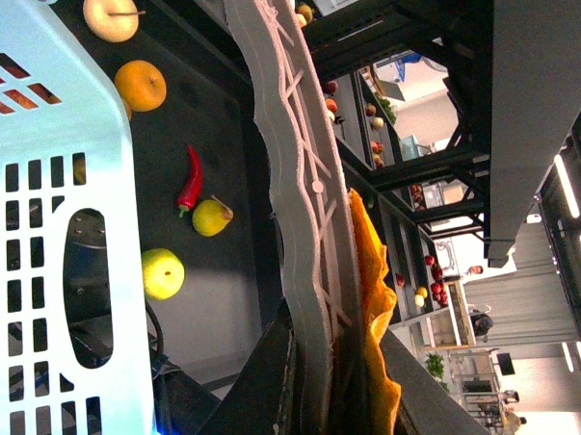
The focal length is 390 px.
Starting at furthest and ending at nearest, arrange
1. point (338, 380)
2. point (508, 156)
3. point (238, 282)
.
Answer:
1. point (238, 282)
2. point (508, 156)
3. point (338, 380)

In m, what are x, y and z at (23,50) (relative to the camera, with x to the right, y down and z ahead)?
(-0.147, -0.092, 0.210)

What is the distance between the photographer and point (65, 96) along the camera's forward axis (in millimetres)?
250

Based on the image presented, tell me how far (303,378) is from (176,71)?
0.850 meters

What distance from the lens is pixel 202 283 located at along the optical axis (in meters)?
0.734

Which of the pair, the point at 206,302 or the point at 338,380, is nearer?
the point at 338,380

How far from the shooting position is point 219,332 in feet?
2.439

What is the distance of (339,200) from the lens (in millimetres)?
87

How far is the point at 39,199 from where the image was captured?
29.2 centimetres

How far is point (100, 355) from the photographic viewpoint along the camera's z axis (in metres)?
0.295

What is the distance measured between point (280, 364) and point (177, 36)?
846 millimetres

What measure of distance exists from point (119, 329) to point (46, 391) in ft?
0.249

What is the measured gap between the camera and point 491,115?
514 mm

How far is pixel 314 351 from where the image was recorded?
7.4 cm

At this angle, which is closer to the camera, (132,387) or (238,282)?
(132,387)

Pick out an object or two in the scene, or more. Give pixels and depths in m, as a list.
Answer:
- red chilli [190, 180]: 0.751 m
- small yellow stemmed fruit [212, 217]: 0.730 m
- yellow-green fruit [161, 271]: 0.569 m

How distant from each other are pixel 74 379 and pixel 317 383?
0.251 m

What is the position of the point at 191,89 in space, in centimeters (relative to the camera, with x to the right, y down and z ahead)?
(-21.8, -28.3, 84.7)
